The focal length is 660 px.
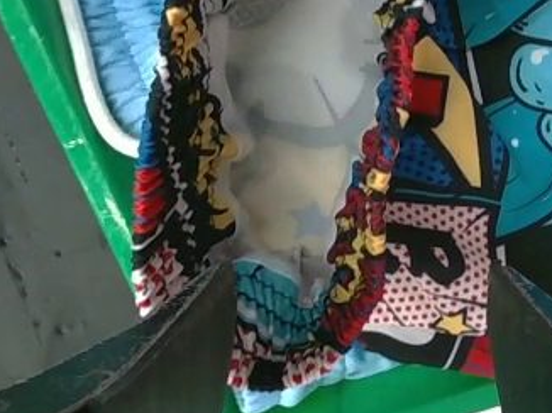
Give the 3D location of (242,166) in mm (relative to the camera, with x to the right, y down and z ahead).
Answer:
(-9, -11, 193)

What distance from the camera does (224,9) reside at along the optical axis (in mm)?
181

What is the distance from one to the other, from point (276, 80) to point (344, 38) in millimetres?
22

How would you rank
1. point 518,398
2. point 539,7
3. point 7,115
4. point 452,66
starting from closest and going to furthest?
1. point 518,398
2. point 539,7
3. point 452,66
4. point 7,115

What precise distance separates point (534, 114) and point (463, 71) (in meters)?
0.02

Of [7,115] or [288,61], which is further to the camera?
[7,115]

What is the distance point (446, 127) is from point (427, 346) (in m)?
0.07

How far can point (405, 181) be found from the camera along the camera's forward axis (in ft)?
0.65

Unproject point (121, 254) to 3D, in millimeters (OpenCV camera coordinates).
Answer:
(-54, 17, 246)

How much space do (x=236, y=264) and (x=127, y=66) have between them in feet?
0.31

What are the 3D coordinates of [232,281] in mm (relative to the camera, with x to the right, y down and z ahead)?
(-9, 16, 146)

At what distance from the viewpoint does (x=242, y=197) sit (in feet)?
0.64

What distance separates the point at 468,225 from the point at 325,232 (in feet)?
0.14

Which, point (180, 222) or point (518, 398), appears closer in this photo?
point (518, 398)

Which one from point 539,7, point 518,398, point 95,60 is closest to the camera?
point 518,398

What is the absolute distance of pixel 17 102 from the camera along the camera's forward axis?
0.30 metres

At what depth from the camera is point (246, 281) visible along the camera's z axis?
187 mm

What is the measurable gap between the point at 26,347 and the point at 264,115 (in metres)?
0.20

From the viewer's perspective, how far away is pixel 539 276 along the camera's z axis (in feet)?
0.66

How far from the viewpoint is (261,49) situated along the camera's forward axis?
187mm

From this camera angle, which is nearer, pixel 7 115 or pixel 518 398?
pixel 518 398

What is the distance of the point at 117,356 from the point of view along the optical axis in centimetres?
9.9

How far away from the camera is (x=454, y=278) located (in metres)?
0.20
